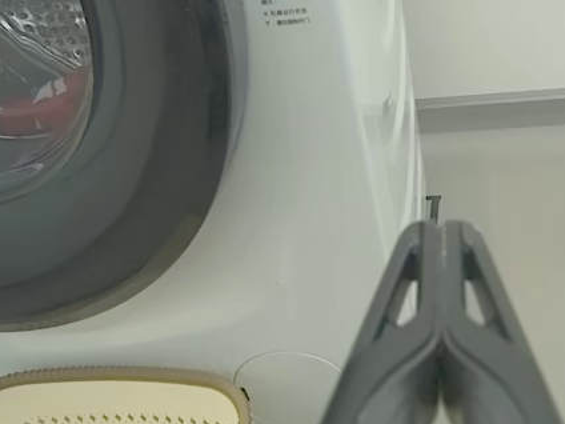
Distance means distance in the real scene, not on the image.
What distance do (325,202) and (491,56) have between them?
63.5cm

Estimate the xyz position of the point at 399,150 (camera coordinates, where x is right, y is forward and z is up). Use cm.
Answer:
(10.5, 59.2, 5.8)

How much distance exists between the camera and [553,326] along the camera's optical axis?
690 mm

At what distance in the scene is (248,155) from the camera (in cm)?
45.8

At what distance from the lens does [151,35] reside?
378mm

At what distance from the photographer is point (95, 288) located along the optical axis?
0.486 m

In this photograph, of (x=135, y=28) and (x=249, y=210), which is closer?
(x=135, y=28)

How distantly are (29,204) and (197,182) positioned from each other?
0.445 feet

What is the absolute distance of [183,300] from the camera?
21.29 inches

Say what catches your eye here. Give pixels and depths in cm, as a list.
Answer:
- white washing machine (335, 50): 40.9 cm
- red clothes (29, 94): 55.9 cm

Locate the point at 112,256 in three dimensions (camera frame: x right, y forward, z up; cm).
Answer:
(-11.2, 47.0, -3.0)

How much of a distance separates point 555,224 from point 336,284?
46.1 centimetres

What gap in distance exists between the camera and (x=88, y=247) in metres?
0.474

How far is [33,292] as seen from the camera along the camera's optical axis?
50.3 centimetres

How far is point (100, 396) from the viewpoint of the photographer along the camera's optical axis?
0.591m

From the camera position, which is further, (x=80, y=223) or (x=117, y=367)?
(x=117, y=367)

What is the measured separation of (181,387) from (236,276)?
0.367 feet
